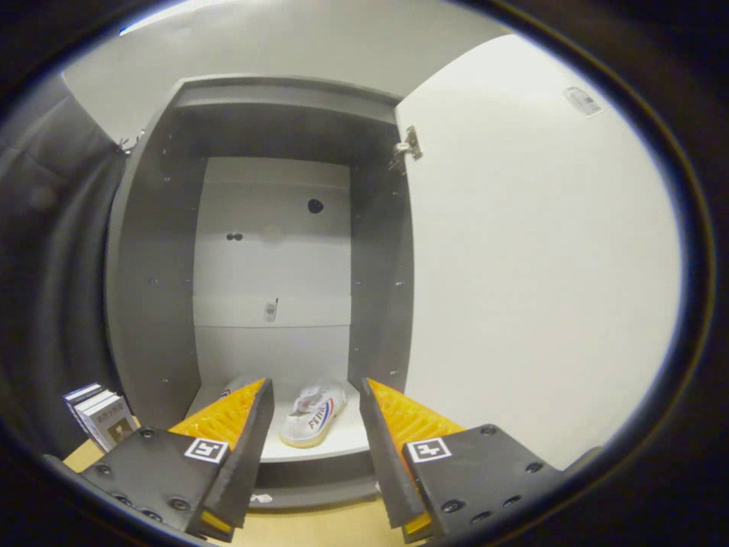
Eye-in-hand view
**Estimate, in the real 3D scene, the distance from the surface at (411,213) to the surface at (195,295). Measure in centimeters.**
60.0 cm

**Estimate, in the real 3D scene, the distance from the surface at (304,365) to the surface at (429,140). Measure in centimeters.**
72.4 cm

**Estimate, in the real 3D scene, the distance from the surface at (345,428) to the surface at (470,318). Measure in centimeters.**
38.8 cm

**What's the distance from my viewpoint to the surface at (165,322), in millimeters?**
366 mm

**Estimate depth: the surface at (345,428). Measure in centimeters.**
44.7 cm

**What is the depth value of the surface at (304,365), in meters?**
0.681 m

